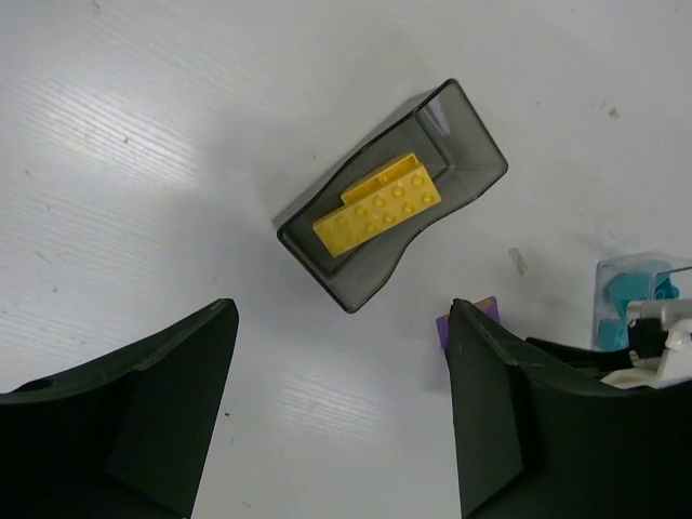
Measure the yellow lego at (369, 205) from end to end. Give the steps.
Physical size ≈ 9.3 cm
Endpoints: (316, 235), (427, 174)
Size in the image = √((427 − 316)² + (235 − 174)²) = 127 px
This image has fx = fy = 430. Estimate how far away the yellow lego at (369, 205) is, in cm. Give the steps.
Depth = focal length × physical size / size in the image = 430 × 9.3 / 127 = 31.5 cm
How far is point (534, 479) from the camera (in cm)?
6.9
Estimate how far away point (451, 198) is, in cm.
32.9
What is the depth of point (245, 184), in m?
0.319
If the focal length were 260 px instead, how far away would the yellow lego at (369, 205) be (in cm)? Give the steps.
Depth = focal length × physical size / size in the image = 260 × 9.3 / 127 = 19.0 cm
